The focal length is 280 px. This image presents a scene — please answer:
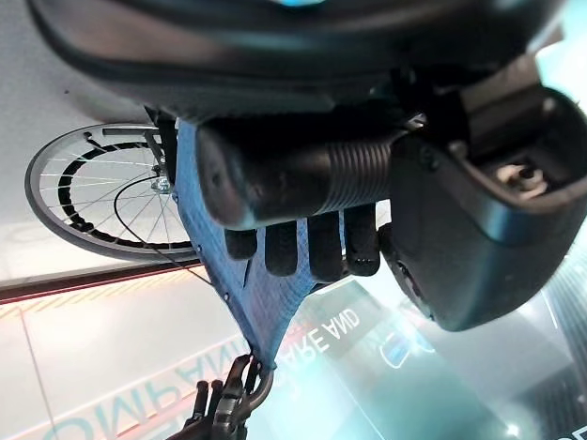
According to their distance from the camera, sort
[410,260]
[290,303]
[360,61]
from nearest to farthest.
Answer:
[360,61] → [410,260] → [290,303]

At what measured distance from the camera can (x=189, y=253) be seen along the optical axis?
0.69 meters

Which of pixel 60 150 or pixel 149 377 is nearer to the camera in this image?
pixel 60 150

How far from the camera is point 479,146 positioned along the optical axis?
0.168 feet

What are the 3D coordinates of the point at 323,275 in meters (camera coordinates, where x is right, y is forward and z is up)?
(0.016, 0.142, -0.028)

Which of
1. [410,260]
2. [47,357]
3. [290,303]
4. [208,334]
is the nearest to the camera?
[410,260]

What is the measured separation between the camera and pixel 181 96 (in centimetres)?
6.0

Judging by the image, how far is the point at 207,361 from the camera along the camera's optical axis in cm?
115.7

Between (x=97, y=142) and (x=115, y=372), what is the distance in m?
0.76

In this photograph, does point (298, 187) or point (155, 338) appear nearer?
point (298, 187)

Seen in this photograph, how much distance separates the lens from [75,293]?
44.03 inches

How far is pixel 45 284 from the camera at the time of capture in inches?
39.28

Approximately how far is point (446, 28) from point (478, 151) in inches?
0.84

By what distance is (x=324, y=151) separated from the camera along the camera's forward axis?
0.241 ft

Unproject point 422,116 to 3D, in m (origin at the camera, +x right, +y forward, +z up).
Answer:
(0.028, 0.062, 0.023)

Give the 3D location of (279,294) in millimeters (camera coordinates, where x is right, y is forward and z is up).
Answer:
(-13, 277, -72)

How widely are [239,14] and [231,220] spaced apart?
4.5cm

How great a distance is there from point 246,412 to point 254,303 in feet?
0.58

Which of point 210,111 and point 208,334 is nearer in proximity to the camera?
point 210,111

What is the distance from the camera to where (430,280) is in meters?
0.07

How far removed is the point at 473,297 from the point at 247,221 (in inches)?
2.15

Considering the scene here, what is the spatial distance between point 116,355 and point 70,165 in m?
0.68

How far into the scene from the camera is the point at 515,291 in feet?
0.18
